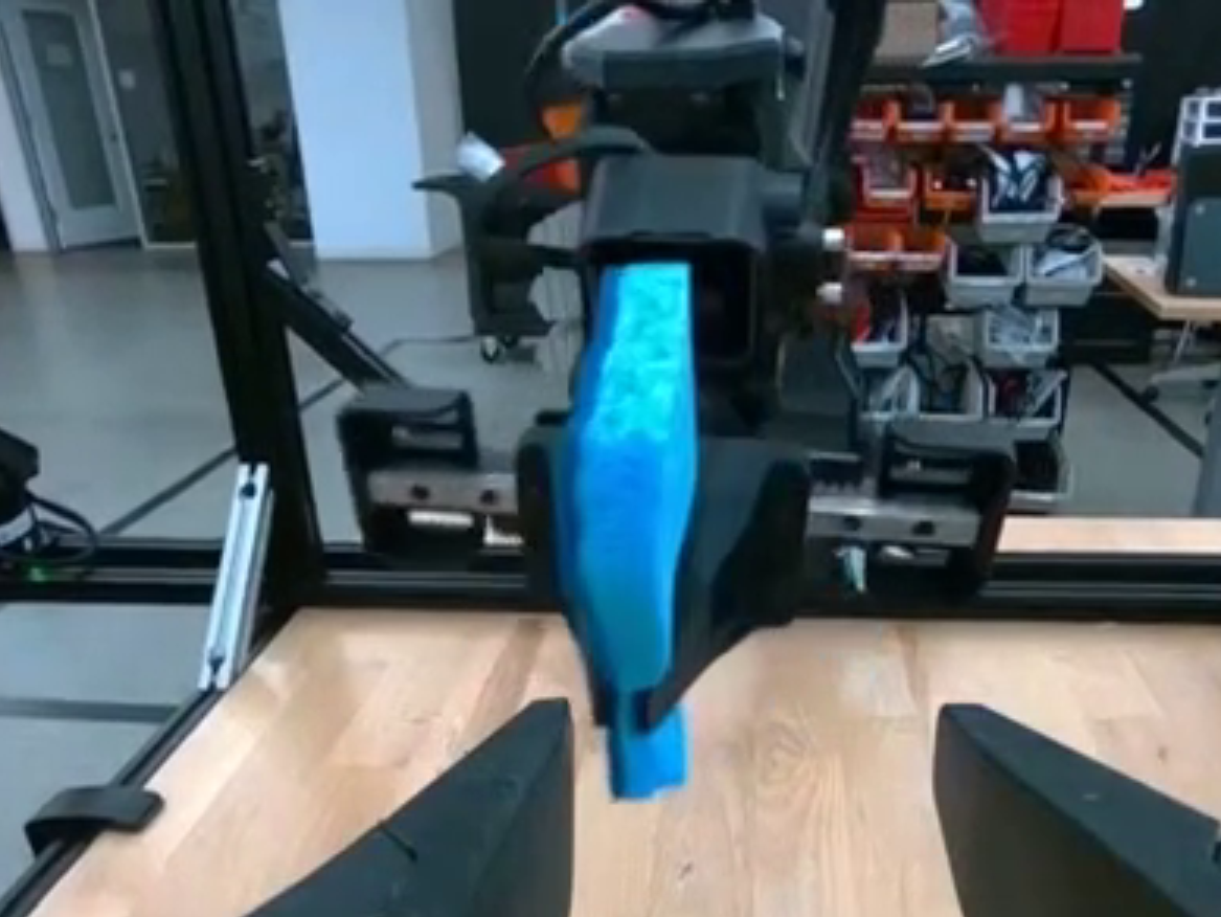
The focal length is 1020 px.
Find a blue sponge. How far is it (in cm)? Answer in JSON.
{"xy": [629, 456], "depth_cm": 16.5}
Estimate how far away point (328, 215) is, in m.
5.260
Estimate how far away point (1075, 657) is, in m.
0.643
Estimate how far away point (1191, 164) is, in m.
2.073
